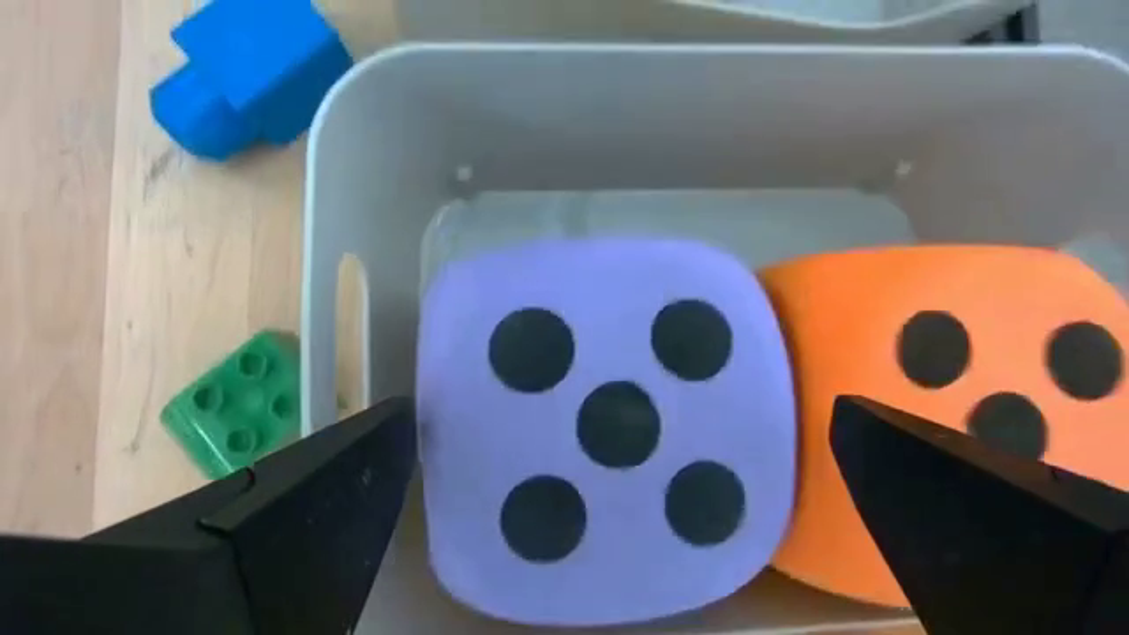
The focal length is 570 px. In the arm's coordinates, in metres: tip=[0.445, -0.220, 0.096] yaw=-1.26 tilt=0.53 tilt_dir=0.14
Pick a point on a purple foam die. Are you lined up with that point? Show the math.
Purple foam die: pixel (600, 415)
Where the gripper would land: (619, 418)
Gap right in the image ≈ -0.003 m
Gap up in the image ≈ 0.000 m
Image right, in the arm's axes = (cos(yaw), sin(yaw)) = (cos(-1.26), sin(-1.26)) = (0.306, -0.952)
Image up, in the arm's axes = (-sin(yaw), cos(yaw)) = (0.952, 0.306)
Move = gap right * image right + gap up * image up = -0.003 * (0.306, -0.952) + 0.000 * (0.952, 0.306) = (-0.001, 0.003) m
New position = tip + move = (0.445, -0.220) + (-0.001, 0.003) = (0.444, -0.217) m
Length of the move = sqrt((-0.001)^2 + 0.003^2) = 0.003 m
Lined up (within 0.02 m)? 0.003 < 0.02, so yes
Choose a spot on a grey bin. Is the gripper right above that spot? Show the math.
Grey bin: pixel (360, 122)
Where the gripper would land: (619, 418)
Gap right in the image ≈ -0.054 m
Gap up in the image ≈ 0.063 m
Image right, in the arm's axes = (cos(yaw), sin(yaw)) = (cos(-1.26), sin(-1.26)) = (0.306, -0.952)
Image up, in the arm's axes = (-sin(yaw), cos(yaw)) = (0.952, 0.306)
Move = gap right * image right + gap up * image up = -0.054 * (0.306, -0.952) + 0.063 * (0.952, 0.306) = (0.043, 0.071) m
New position = tip + move = (0.445, -0.220) + (0.043, 0.071) = (0.488, -0.149) m
Length of the move = sqrt(0.043^2 + 0.071^2) = 0.083 m
Lined up (within 0.02 m)? 0.083 >= 0.02, so no
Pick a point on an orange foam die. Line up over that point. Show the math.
Orange foam die: pixel (955, 406)
Where the gripper would land: (619, 418)
Gap right in the image ≈ 0.070 m
Gap up in the image ≈ 0.002 m
Image right, in the arm's axes = (cos(yaw), sin(yaw)) = (cos(-1.26), sin(-1.26)) = (0.306, -0.952)
Image up, in the arm's axes = (-sin(yaw), cos(yaw)) = (0.952, 0.306)
Move = gap right * image right + gap up * image up = 0.070 * (0.306, -0.952) + 0.002 * (0.952, 0.306) = (0.023, -0.066) m
New position = tip + move = (0.445, -0.220) + (0.023, -0.066) = (0.468, -0.286) m
Length of the move = sqrt(0.023^2 + (-0.066)^2) = 0.070 m
Lined up to begin with (within 0.02 m)? 0.070 >= 0.02, so no
